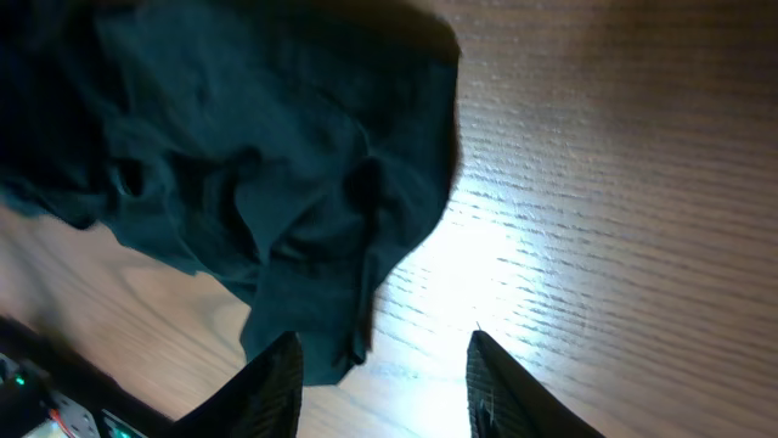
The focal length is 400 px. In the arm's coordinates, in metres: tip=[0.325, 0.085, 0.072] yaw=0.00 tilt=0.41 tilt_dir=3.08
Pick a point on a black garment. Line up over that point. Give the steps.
Black garment: at (231, 127)
Where the gripper would land: (466, 226)
Gap right in the image ≈ -0.100 m
Gap up in the image ≈ 0.038 m
Image right, in the arm's axes = (cos(yaw), sin(yaw)) = (cos(0.00), sin(0.00)) = (1.000, 0.000)
Image up, in the arm's axes = (-sin(yaw), cos(yaw)) = (0.000, 1.000)
Move = gap right × image right + gap up × image up = -0.100 × (1.000, 0.000) + 0.038 × (0.000, 1.000) = (-0.100, 0.038) m
New position = tip + move = (0.325, 0.085) + (-0.100, 0.038) = (0.225, 0.123) m
Length of the move = √((-0.100)² + 0.038²) = 0.107 m
Lined up before moving (within 0.02 m)? 0.107 ≥ 0.02, so no
